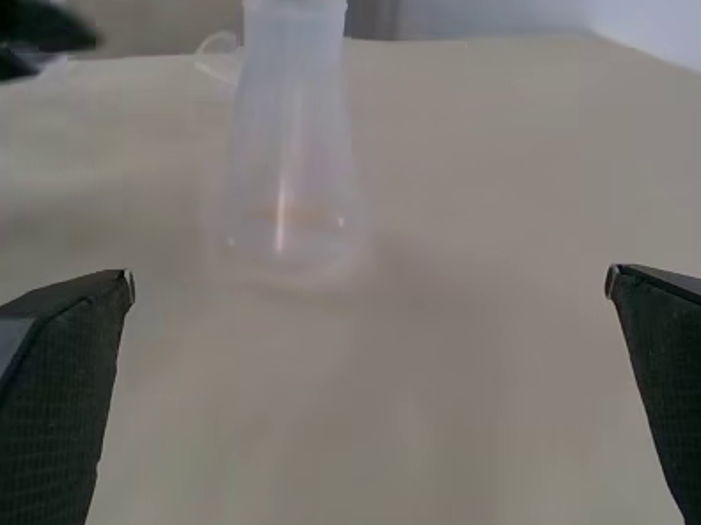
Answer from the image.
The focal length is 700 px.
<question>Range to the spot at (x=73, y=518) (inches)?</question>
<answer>3.1 in</answer>
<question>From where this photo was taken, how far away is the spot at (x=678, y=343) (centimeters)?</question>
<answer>8.3 cm</answer>
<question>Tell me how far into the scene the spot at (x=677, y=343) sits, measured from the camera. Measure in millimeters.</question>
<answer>84 mm</answer>
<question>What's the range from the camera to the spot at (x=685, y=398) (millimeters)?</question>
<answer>81 mm</answer>
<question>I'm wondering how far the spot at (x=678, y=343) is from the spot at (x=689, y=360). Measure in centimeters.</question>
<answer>0.3 cm</answer>
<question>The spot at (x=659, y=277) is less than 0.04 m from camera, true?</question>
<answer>no</answer>
